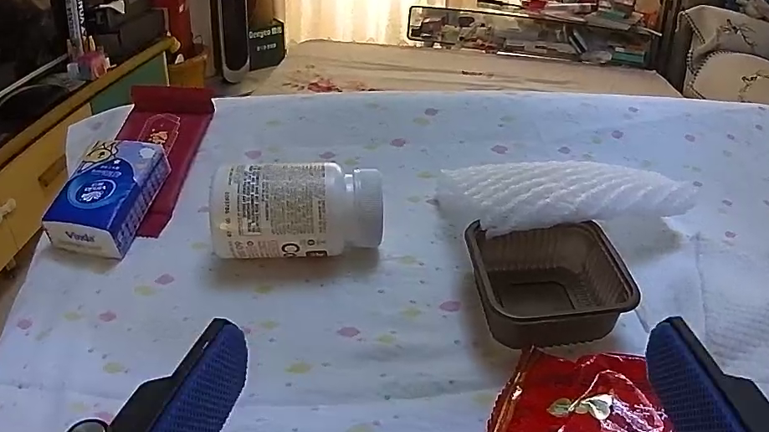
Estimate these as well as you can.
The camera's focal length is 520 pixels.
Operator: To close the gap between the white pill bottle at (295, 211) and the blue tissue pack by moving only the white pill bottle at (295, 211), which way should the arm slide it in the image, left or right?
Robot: left
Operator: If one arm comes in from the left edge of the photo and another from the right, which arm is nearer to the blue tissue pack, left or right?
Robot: left
